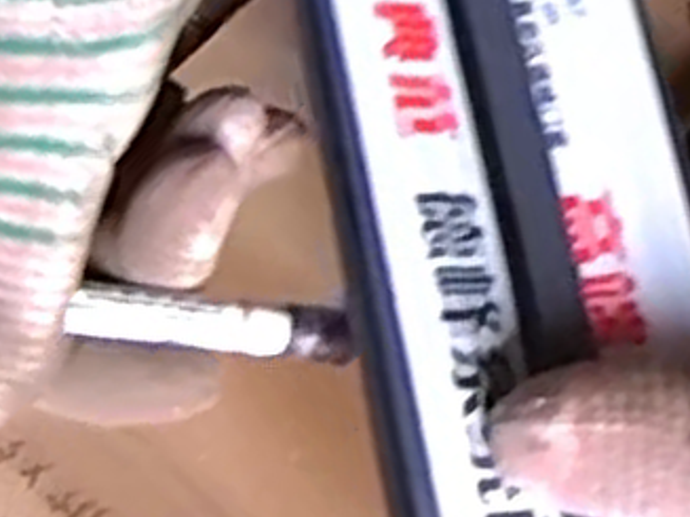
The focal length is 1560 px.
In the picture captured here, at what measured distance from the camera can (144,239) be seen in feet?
0.976

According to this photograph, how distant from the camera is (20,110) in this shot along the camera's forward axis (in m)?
0.258

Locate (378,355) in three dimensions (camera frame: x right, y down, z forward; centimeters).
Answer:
(0.6, 1.8, 28.9)

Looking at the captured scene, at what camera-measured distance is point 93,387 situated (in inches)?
11.84

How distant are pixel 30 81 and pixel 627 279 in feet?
0.384

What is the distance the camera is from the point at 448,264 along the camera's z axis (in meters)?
0.296

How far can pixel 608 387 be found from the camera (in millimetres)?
271

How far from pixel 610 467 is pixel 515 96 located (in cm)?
7.8

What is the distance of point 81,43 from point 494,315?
94mm

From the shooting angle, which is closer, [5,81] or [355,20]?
[5,81]

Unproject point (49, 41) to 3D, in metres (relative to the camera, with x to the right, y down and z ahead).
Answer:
(-0.049, -0.036, 0.256)

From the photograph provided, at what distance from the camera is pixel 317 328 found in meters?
0.311

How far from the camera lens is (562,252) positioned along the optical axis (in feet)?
0.971

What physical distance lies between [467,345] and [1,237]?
8.8 centimetres

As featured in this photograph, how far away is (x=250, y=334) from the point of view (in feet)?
1.011

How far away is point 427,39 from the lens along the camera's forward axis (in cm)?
31.2

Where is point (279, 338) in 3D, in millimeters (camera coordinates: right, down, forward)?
(-13, 16, 309)

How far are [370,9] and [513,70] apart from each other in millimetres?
30

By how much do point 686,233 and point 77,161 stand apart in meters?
0.116

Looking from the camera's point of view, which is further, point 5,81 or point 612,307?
point 612,307
